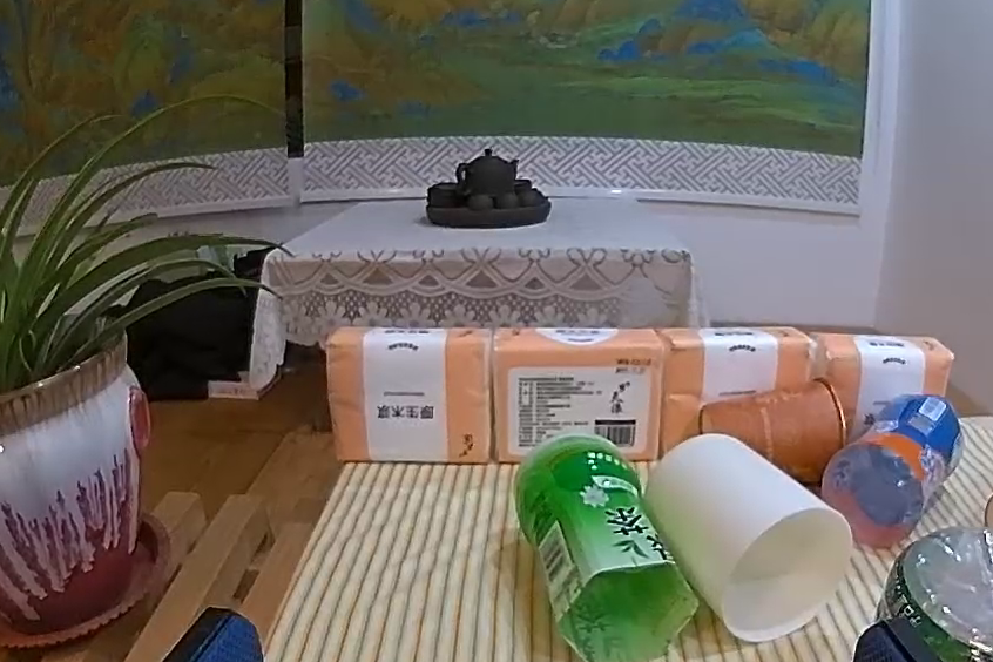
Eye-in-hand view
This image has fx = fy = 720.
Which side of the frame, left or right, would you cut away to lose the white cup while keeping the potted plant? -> right
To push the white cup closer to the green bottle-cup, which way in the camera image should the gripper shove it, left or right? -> left
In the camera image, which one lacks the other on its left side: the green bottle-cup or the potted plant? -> the potted plant
